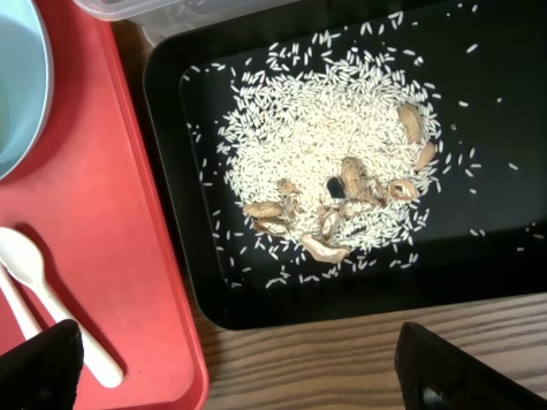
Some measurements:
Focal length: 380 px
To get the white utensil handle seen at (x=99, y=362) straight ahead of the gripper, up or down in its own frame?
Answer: Go down.
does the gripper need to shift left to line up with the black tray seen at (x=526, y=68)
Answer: no
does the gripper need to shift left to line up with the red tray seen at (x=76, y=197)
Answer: yes
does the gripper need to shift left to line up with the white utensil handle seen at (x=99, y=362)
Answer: yes
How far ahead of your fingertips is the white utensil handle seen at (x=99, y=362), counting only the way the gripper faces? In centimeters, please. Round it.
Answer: Roughly 15 centimeters.
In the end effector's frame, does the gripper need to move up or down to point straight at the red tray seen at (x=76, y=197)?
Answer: Go down.
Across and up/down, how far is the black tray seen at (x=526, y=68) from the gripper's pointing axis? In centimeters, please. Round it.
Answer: Move 17 centimeters right and 5 centimeters up.
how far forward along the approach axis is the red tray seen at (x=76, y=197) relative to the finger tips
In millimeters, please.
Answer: About 187 millimeters along the axis.
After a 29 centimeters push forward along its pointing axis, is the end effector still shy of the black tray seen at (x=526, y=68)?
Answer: no
